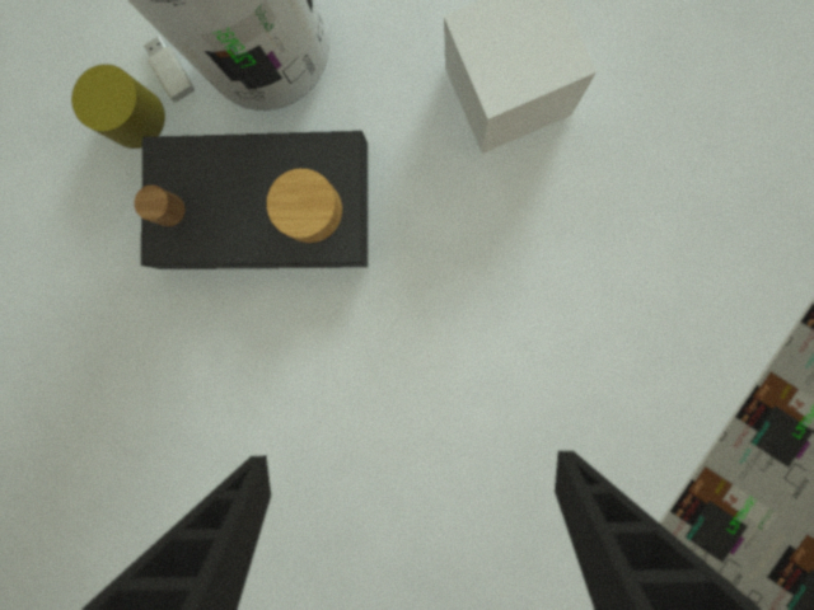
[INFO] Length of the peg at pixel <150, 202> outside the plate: 0.013 meters
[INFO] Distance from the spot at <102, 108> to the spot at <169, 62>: 0.035 meters
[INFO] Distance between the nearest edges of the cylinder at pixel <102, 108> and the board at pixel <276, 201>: 0.005 meters
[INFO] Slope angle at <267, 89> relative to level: 90°
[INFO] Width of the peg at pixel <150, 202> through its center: 0.013 meters
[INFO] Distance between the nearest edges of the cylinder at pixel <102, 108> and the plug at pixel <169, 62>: 0.005 meters
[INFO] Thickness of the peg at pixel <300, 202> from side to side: 0.025 meters
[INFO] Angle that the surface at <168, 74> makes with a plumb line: 90°
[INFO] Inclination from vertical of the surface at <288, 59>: 0°
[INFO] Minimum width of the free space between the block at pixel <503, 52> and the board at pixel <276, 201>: 0.040 meters
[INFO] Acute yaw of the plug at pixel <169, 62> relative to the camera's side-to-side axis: 59°
